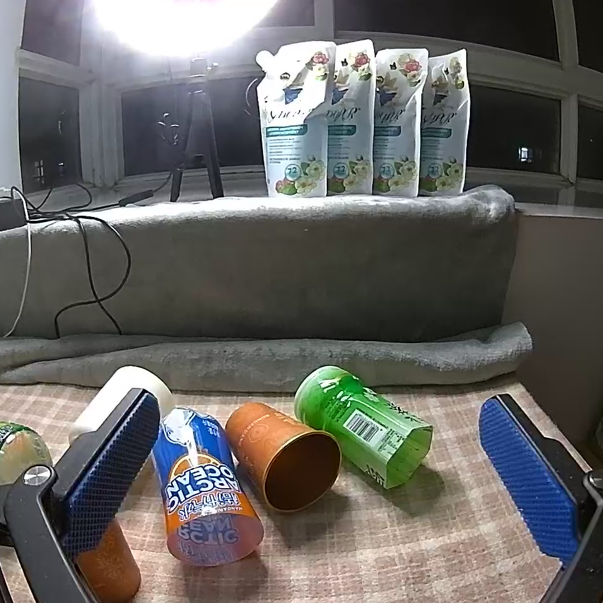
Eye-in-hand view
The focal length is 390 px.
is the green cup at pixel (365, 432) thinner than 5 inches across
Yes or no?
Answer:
yes
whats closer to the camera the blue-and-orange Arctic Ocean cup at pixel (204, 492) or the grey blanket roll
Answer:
blue-and-orange Arctic Ocean cup
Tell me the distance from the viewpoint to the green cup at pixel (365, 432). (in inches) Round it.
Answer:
11
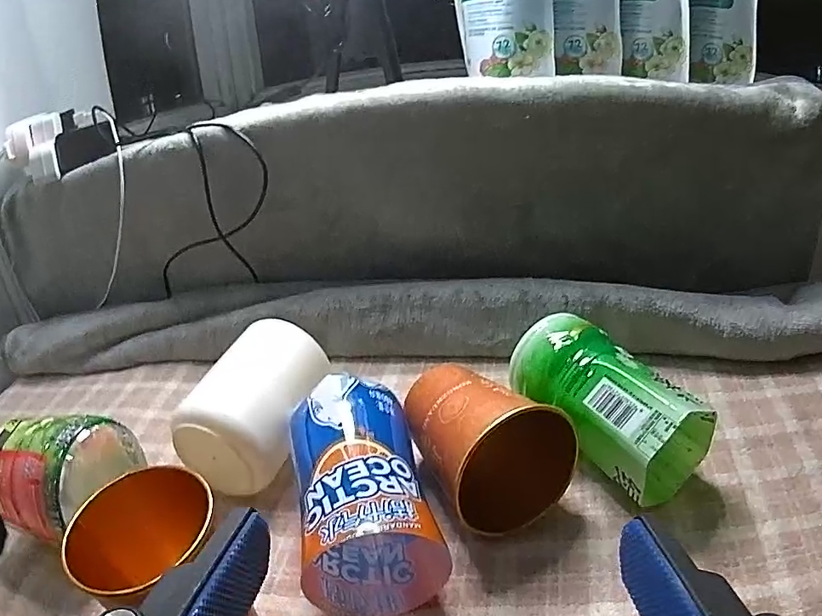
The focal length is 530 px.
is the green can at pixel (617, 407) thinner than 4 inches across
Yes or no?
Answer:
yes
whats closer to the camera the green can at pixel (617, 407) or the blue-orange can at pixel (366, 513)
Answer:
blue-orange can
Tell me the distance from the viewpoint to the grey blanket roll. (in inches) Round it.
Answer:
15
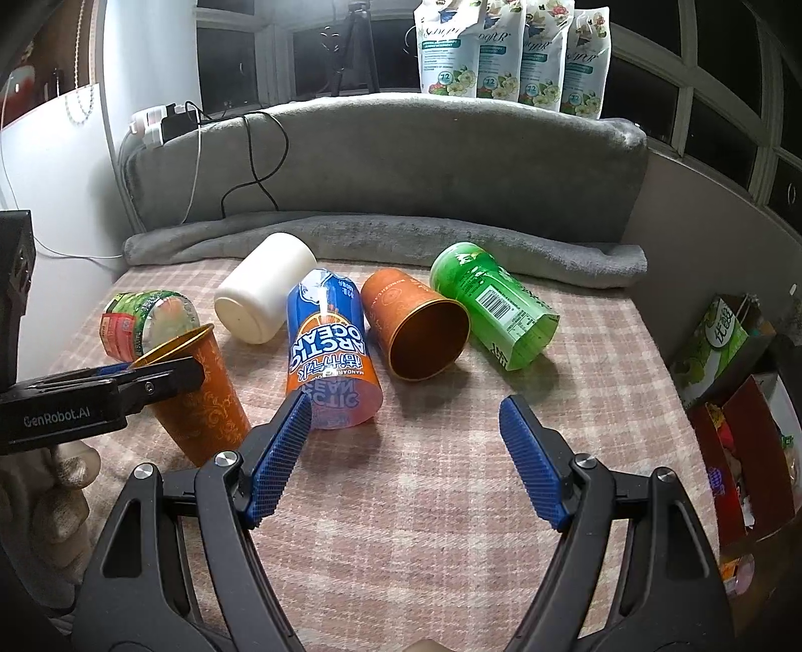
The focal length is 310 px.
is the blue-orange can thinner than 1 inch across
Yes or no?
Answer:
no
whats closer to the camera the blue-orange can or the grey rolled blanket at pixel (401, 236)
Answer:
blue-orange can
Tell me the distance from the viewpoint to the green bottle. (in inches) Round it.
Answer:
9
